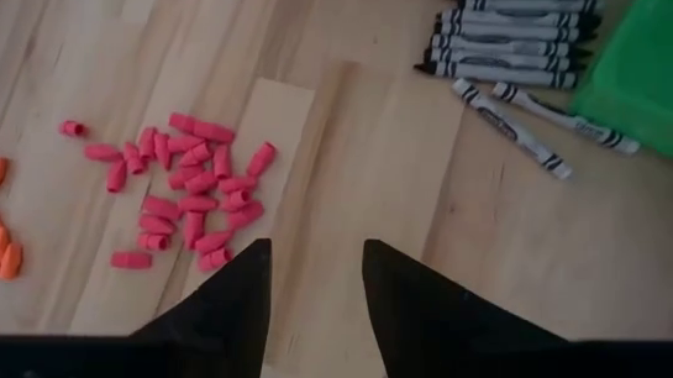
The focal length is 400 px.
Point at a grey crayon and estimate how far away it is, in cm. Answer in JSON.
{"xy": [590, 5], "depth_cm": 23.5}
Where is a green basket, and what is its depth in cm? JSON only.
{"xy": [625, 98], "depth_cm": 17.9}
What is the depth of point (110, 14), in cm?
30.0
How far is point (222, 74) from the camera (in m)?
0.277
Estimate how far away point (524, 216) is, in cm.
23.2
